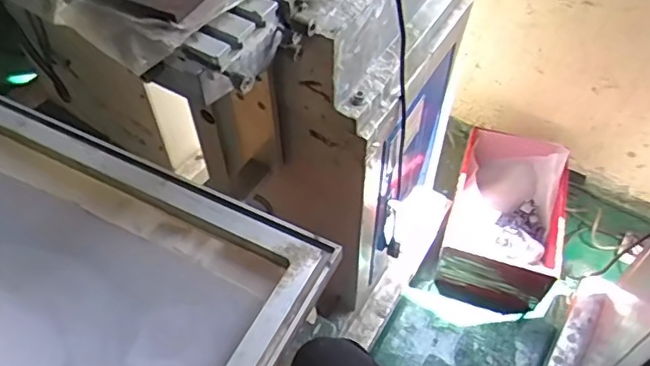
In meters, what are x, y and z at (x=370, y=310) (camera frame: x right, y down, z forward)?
(0.096, 0.266, 1.172)

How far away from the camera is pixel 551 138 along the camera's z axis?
4.583ft

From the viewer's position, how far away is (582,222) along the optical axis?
1392 mm

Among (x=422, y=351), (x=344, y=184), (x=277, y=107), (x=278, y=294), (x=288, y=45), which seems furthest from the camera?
(x=422, y=351)

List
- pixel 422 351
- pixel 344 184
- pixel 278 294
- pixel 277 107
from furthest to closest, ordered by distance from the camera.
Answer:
pixel 422 351, pixel 344 184, pixel 277 107, pixel 278 294

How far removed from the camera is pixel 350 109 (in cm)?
69.9

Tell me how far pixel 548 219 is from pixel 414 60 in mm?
718

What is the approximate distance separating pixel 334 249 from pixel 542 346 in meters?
0.840

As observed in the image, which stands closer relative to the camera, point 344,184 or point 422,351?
point 344,184

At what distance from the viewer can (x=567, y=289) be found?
4.244ft

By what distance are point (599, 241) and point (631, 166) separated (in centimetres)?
19.5

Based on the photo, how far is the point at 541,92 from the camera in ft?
4.417

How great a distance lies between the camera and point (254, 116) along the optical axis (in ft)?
2.458

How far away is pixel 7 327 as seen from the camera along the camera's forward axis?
65.5 cm

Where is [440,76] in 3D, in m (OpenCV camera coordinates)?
(0.192, -0.177, 0.932)

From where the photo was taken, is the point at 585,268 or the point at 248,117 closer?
the point at 248,117

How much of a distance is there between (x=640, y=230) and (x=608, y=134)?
0.261 m

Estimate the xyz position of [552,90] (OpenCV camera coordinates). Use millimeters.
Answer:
(535, -218, 1319)

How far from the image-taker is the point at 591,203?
141.4 cm

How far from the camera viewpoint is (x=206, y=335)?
1.947 ft

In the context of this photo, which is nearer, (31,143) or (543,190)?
(31,143)

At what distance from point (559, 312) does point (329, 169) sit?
2.598 feet

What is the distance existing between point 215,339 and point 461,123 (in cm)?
113.7
